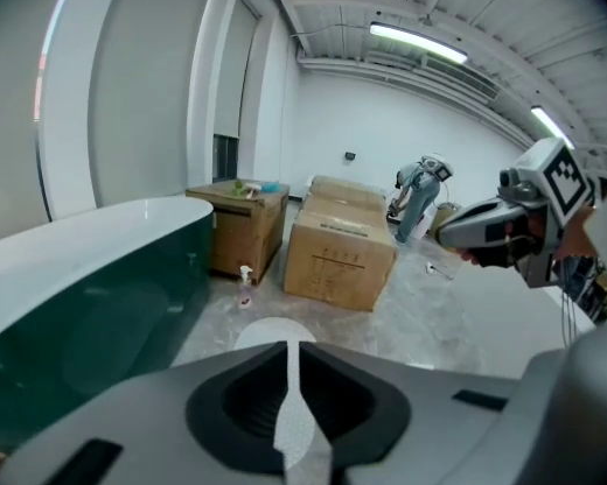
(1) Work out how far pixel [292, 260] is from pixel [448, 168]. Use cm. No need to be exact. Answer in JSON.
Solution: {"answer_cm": 205}
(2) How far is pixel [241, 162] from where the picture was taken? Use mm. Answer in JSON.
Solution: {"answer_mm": 1917}
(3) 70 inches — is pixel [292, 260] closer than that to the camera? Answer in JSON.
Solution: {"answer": true}
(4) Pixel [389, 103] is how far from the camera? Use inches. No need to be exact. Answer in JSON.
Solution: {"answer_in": 95}
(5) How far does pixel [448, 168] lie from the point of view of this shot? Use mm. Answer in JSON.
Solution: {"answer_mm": 1604}
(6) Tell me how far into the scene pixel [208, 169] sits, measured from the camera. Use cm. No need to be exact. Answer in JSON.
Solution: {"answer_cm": 123}
